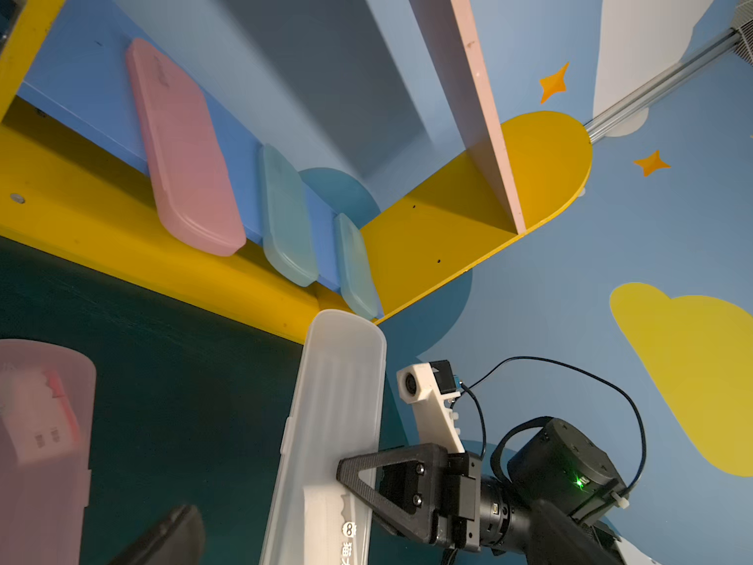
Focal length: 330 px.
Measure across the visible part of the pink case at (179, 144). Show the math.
True span ≈ 20.7 cm
Edge pixels: (152, 45), (209, 253)
Span in the image = √((209 − 152)² + (253 − 45)²) = 216 px
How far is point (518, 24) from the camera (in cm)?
54.8
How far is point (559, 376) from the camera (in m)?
0.721
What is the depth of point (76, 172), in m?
0.362
